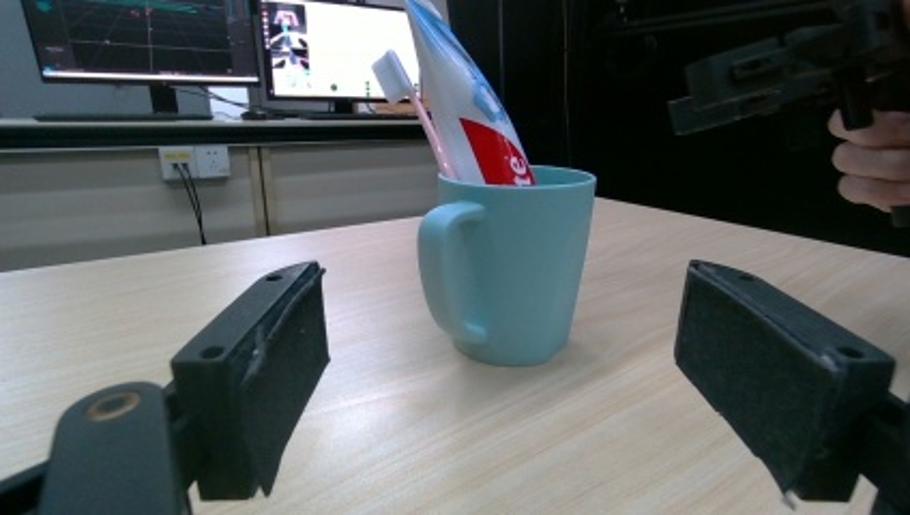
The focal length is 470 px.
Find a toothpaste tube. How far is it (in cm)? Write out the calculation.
Position in the image: (479, 138)
Edge pixels: (432, 109), (487, 84)
Span in pixels = sqrt((487 - 432)^2 + (109 - 84)^2) = 60 px
Physical span ≈ 3.3 cm
Depth = focal length * physical span / span in pixels = 470 * 3.3 / 60 = 25.9 cm
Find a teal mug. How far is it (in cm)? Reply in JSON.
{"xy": [503, 232], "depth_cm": 22.8}
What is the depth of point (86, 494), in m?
0.05
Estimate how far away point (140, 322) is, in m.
0.30
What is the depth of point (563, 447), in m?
0.20
